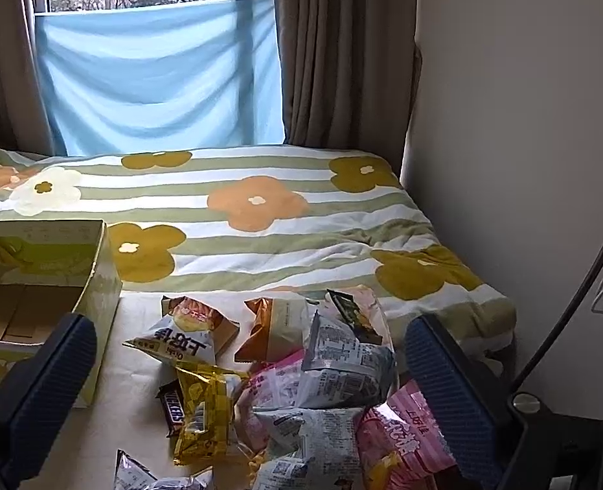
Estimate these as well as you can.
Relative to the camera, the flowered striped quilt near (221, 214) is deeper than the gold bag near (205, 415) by 30.0 in.
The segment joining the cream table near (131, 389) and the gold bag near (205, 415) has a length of 5.2 in.
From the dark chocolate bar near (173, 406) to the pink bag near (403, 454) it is 10.5 in.
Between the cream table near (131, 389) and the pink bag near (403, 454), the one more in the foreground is the pink bag.
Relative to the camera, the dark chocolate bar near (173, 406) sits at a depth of 17.1 in.
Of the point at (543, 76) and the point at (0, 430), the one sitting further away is the point at (543, 76).
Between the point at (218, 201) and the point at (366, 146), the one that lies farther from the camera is the point at (366, 146).
